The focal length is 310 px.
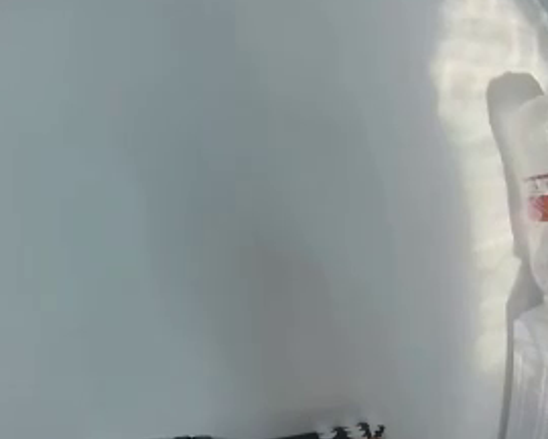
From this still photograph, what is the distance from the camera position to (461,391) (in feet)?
2.226

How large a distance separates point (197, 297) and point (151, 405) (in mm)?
289

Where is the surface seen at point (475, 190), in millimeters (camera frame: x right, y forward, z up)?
(489, 726, 85)

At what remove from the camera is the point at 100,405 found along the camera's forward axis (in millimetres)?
562

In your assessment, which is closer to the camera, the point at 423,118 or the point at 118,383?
the point at 118,383

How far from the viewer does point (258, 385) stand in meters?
0.618

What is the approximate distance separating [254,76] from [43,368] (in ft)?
2.837

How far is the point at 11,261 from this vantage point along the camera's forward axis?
1.867ft

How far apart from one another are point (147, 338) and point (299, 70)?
2.272 feet

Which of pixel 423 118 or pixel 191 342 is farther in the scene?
pixel 423 118

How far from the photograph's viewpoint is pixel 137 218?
620mm

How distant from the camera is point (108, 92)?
0.640m

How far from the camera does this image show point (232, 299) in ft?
2.064

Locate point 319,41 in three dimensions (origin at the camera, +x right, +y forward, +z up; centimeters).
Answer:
(11.7, 71.1, 41.5)

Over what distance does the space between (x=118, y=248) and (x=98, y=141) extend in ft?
0.837

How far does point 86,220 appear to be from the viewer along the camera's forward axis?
1.986ft

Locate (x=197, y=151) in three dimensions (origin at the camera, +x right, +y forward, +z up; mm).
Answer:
(-158, 651, 150)

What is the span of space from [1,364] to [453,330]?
1.163 meters

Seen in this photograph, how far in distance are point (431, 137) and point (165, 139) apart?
0.602m

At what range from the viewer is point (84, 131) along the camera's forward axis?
2.050 feet

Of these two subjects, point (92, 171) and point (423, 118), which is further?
point (423, 118)
